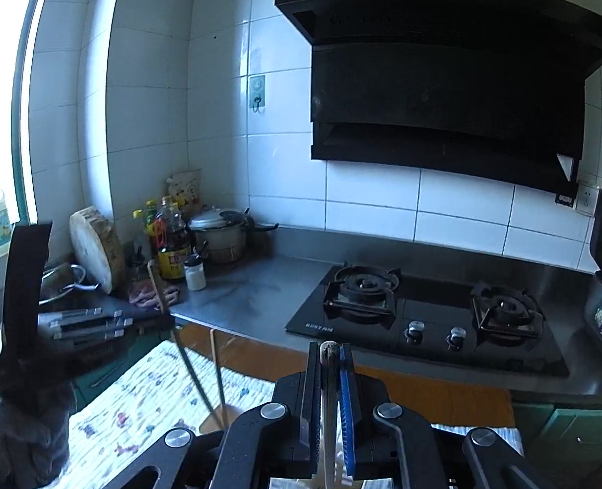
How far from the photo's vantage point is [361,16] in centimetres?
69.4

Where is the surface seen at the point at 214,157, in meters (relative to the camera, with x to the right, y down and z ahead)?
(-0.373, -0.379, 1.250)

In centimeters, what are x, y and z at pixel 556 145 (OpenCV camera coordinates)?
(75.5, -33.1, 64.9)

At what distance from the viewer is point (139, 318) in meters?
0.222

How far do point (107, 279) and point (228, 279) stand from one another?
1.392 ft

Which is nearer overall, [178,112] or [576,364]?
[576,364]

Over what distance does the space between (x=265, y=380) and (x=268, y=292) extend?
39.4cm

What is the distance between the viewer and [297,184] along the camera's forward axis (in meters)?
1.142

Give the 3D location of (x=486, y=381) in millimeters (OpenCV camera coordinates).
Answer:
(403, 292, 527)

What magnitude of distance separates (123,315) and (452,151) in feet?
3.062

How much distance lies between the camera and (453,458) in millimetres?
54

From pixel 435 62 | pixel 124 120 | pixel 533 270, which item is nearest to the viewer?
pixel 435 62

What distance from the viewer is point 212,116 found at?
119.6 cm

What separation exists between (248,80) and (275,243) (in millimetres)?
678

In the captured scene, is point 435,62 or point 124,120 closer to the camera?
point 435,62

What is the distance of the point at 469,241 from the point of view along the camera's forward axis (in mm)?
943

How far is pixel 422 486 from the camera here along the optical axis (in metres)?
0.042

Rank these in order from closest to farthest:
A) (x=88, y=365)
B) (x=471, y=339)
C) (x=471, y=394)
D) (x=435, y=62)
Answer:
1. (x=88, y=365)
2. (x=471, y=394)
3. (x=471, y=339)
4. (x=435, y=62)

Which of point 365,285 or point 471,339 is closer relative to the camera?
point 471,339

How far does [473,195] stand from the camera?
89.2 cm

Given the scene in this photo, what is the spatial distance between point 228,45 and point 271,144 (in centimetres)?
50.2

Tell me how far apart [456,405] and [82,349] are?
58.3cm

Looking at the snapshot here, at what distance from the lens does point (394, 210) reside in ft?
3.361
